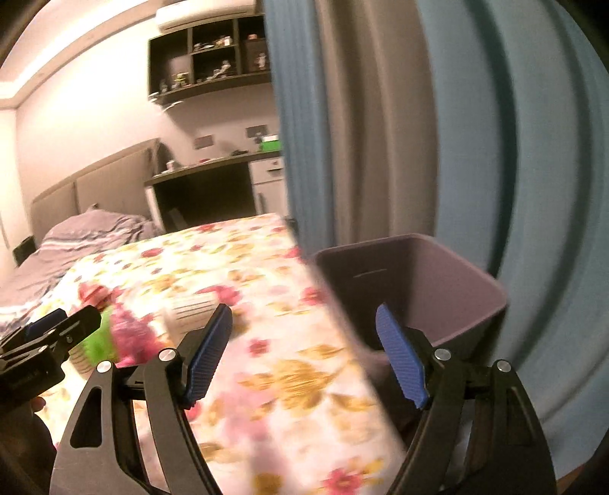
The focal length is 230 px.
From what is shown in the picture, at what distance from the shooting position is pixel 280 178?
142.9cm

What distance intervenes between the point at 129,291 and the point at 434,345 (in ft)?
1.735

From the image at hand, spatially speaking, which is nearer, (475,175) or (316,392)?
(316,392)

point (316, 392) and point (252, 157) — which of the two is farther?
point (252, 157)

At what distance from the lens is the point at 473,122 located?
8.63 inches

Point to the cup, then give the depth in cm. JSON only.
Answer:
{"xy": [192, 308], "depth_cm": 25.8}

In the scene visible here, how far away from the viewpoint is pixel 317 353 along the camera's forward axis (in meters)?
0.248

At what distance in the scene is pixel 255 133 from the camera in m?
1.771

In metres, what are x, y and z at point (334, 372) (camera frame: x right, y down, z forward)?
(0.033, 0.129, 0.222)

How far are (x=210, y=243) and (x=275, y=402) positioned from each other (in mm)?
457

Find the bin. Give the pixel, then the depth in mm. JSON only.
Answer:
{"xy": [426, 282], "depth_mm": 400}

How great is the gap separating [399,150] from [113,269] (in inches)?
29.41

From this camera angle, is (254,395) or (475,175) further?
(475,175)

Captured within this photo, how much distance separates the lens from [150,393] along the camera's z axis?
50 millimetres

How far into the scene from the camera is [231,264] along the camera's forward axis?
0.456 m

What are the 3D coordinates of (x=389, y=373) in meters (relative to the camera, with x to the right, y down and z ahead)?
(0.081, 0.115, 0.186)

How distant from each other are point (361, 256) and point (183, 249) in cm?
44.0

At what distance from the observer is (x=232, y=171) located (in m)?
1.490

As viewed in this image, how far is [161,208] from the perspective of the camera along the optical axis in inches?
54.24
